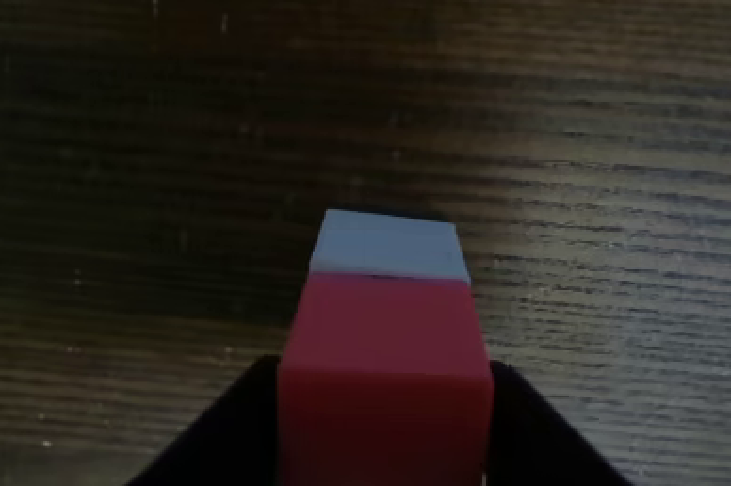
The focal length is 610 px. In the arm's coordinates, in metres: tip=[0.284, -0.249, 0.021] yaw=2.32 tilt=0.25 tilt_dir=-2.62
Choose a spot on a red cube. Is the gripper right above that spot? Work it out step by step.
Red cube: at (387, 407)
Spot straight below the gripper: (376, 396)
Error right in the picture ≈ 0.002 m
Error up in the picture ≈ 0.012 m
Picture right, in the arm's axes = (cos(yaw), sin(yaw)) = (cos(2.32), sin(2.32)) = (-0.681, 0.732)
Picture up, in the arm's axes = (-sin(yaw), cos(yaw)) = (-0.732, -0.681)
Move = error right × picture right + error up × picture up = 0.002 × (-0.681, 0.732) + 0.012 × (-0.732, -0.681) = (-0.010, -0.007) m
New position = tip + move = (0.284, -0.249) + (-0.010, -0.007) = (0.274, -0.256) m
Distance to move = √((-0.010)² + (-0.007)²) = 0.012 m
Lined up (within 0.02 m)? 0.012 < 0.02, so yes
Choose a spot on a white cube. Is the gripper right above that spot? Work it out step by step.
White cube: at (389, 245)
Spot straight below the gripper: (376, 396)
Error right in the picture ≈ 0.002 m
Error up in the picture ≈ 0.020 m
Picture right, in the arm's axes = (cos(yaw), sin(yaw)) = (cos(2.32), sin(2.32)) = (-0.681, 0.732)
Picture up, in the arm's axes = (-sin(yaw), cos(yaw)) = (-0.732, -0.681)
Move = error right × picture right + error up × picture up = 0.002 × (-0.681, 0.732) + 0.020 × (-0.732, -0.681) = (-0.016, -0.012) m
New position = tip + move = (0.284, -0.249) + (-0.016, -0.012) = (0.268, -0.261) m
Distance to move = √((-0.016)² + (-0.012)²) = 0.02000 m
Lined up (within 0.02 m)? 0.02000 ≥ 0.02, so no
